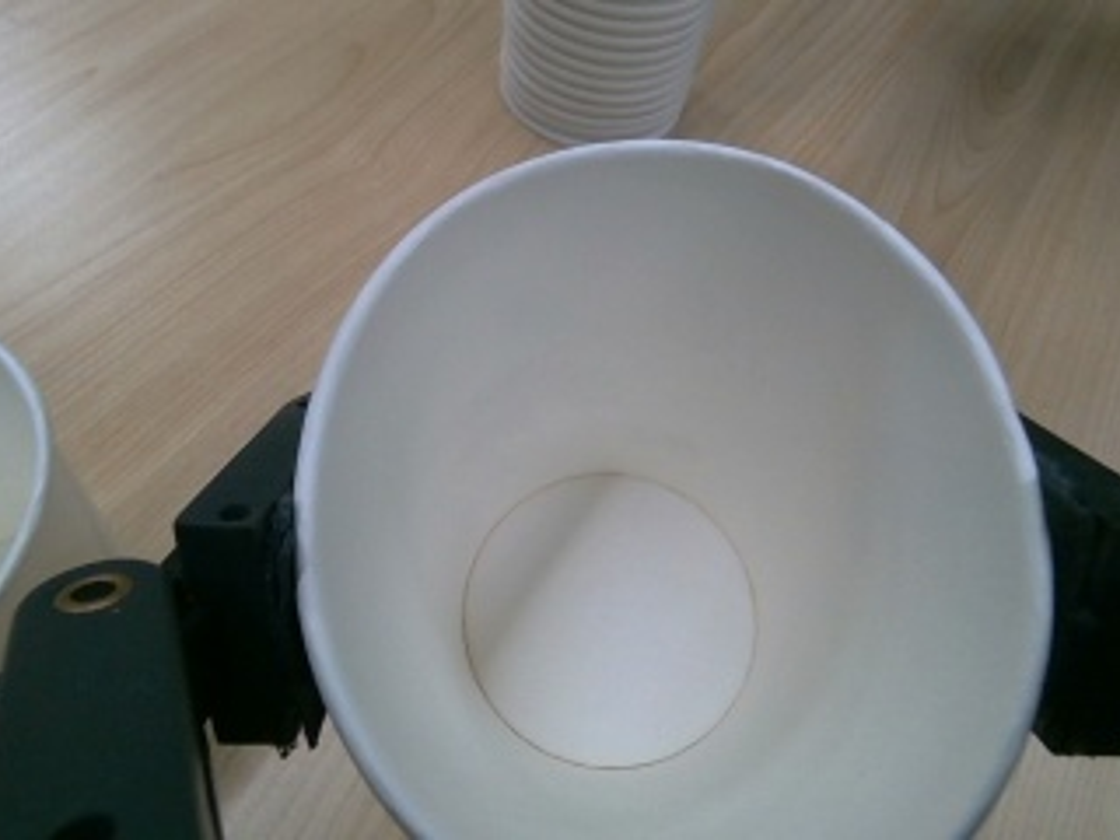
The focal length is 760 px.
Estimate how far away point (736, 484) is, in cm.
12.1
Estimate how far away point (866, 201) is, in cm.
28.5
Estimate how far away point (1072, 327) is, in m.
0.266
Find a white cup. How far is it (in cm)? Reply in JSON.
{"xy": [677, 586], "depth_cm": 12.8}
